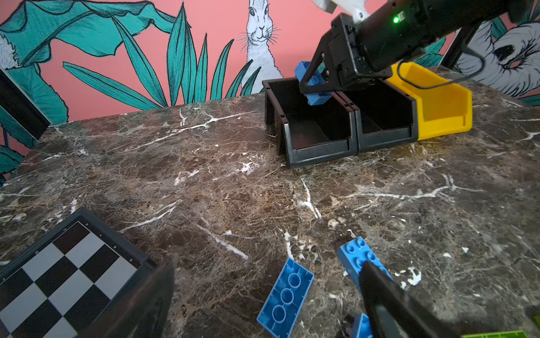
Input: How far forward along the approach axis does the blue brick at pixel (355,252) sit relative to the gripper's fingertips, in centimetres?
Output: 9.0 centimetres forward.
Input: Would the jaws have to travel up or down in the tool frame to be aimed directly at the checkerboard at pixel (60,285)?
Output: Move the gripper down.
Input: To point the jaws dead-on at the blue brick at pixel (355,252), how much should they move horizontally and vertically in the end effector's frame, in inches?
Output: It's 4.2 inches to the right and 3.8 inches down in the gripper's frame.
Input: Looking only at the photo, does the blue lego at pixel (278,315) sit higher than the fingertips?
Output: No.
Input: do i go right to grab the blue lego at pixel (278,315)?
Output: yes
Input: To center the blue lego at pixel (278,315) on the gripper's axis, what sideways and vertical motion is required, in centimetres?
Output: Aligning the claw with the blue lego at pixel (278,315) in gripper coordinates takes 1.5 centimetres to the right and 11.6 centimetres down.
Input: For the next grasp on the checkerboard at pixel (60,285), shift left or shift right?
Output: From what I can see, left.
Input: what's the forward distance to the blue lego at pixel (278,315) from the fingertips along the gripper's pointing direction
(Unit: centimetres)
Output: 4.0 centimetres.
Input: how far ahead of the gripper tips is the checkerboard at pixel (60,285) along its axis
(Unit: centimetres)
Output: I'd say 5.6 centimetres.
